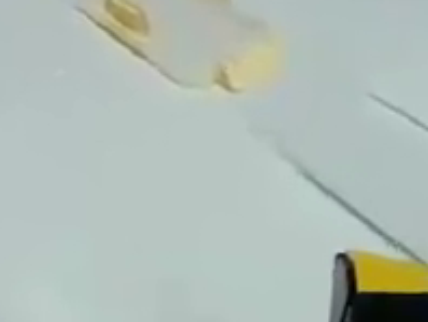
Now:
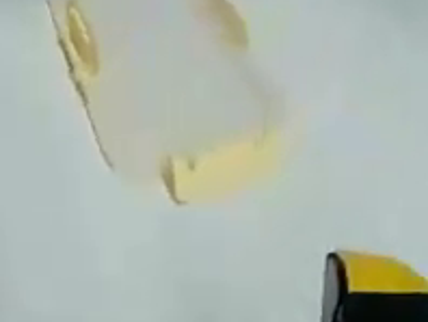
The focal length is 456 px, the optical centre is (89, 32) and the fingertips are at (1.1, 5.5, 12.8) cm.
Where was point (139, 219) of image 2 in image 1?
[207, 111]
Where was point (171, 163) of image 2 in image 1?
[223, 67]
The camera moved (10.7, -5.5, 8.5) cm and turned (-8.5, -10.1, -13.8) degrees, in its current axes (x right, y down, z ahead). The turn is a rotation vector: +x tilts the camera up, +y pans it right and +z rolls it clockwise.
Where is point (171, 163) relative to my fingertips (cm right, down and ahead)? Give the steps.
Same point in image 1: (223, 67)
Lens distortion: small
Corrected for the turn = (223, 67) rotated by (8.5, 10.1, 13.8) degrees = (309, 43)
Shift in x = 309 − 171 = 138 px
Pixels from centre = 309 − 89 = 220 px
Depth = (focal length × move right − pixels from centre × move ahead) / shift = (456 × 10.7 − 220 × 8.5) / 138 = (4879.2 − 1870) / 138 = 3009.2 / 138 = 21.8 cm
Right of the camera ≈ 4.1 cm
Down from the camera ≈ 6.5 cm
Offset = (right, down, depth) − fingertips = (4.1, 6.5, 21.8) − (1.1, 5.5, 12.8) = (3.0, 1.0, 9.0) cm
Would the fingertips close on that exact spot? no
